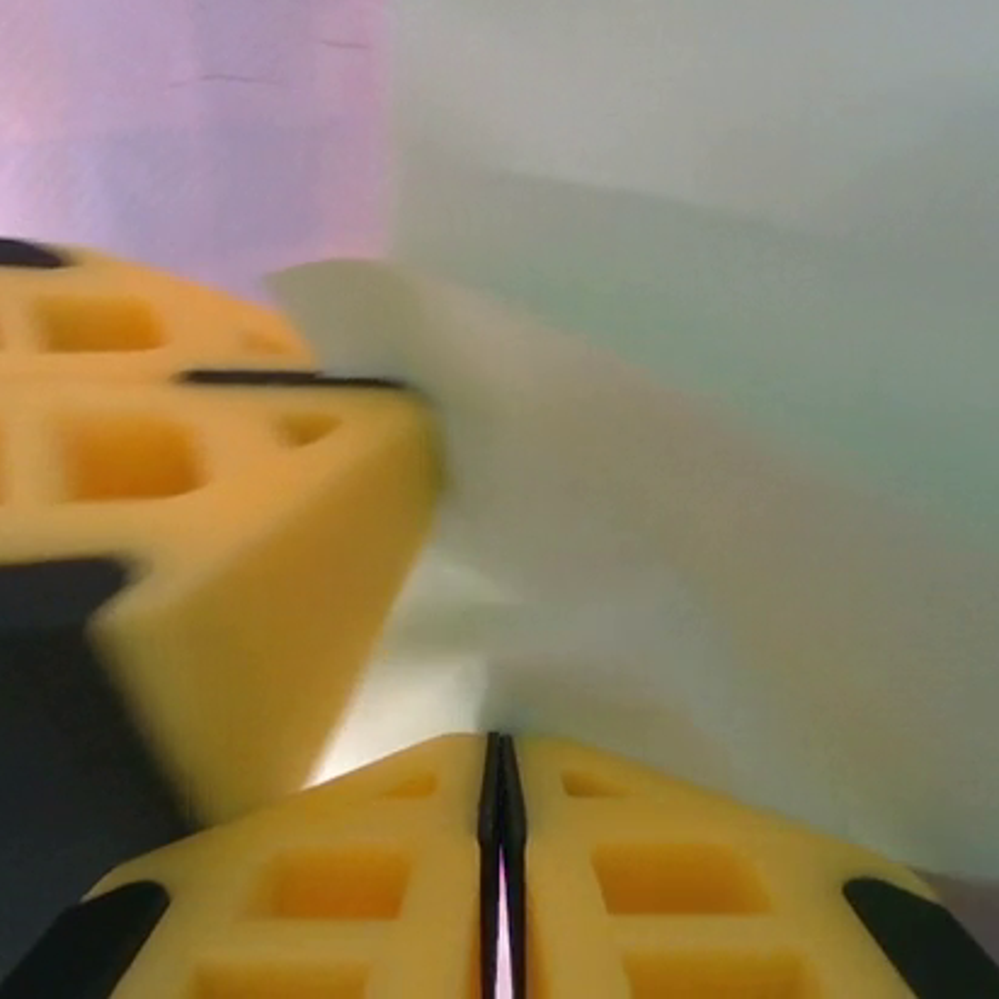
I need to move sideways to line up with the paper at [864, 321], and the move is 2.2 centimetres to the right.
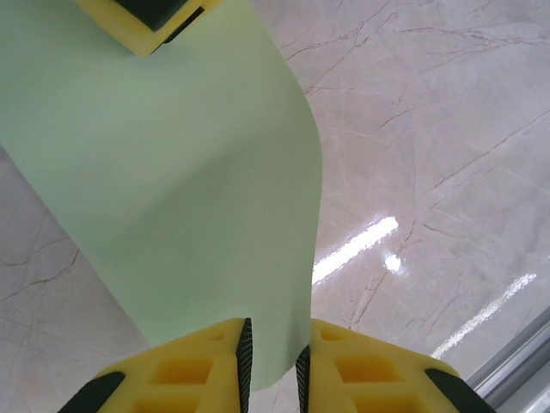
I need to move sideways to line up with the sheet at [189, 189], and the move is 3.1 centimetres to the left.
